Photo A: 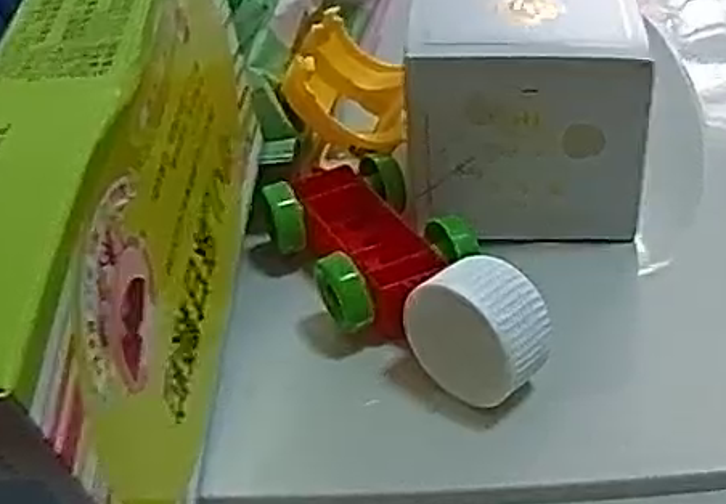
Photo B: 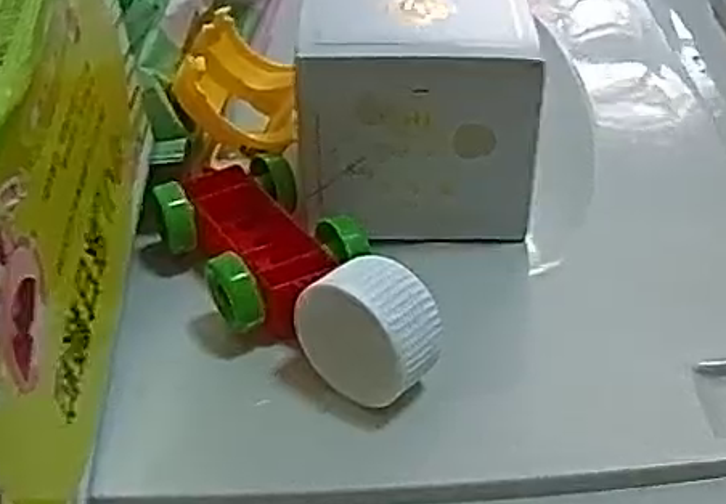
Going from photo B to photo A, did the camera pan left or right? Left.
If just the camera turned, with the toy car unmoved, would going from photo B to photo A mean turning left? Yes.
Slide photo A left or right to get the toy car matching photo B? Left.
